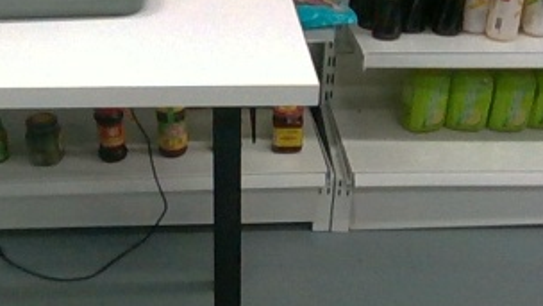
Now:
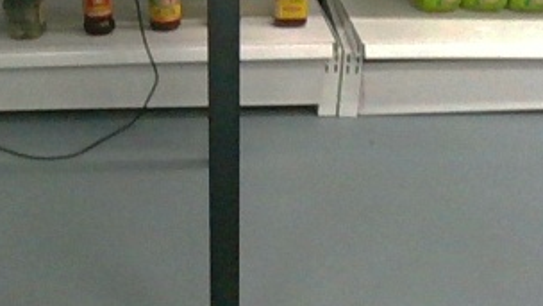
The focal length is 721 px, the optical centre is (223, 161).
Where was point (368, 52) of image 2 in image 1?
[358, 181]
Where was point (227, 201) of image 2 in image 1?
out of view
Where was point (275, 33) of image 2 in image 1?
[274, 159]
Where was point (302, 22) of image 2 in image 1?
[298, 149]
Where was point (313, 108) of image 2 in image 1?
[308, 224]
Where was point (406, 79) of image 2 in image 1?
[393, 201]
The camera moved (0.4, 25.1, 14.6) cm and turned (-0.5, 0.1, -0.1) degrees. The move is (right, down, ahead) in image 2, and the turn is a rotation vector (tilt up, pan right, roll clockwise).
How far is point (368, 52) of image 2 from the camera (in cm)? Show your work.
In image 1: (358, 181)
Lens distortion: small
With the camera's turn undone = (358, 181) rotated by (0.5, -0.1, 0.1) degrees = (357, 175)
Shift in y = 175 − 52 = 123 px
Pixels from centre = 175 − 161 = 14 px
Depth = (focal length × move down − pixels from centre × move ahead) ÷ shift = (721 × 25.1 − 14 × 14.6) ÷ 123 = (18097.1 − 204.4) ÷ 123 = 17892.7 ÷ 123 = 145.5 cm
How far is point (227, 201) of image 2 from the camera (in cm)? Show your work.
In image 1: out of view, so can't triangulate
Depth by eye ≈ 82.5 cm
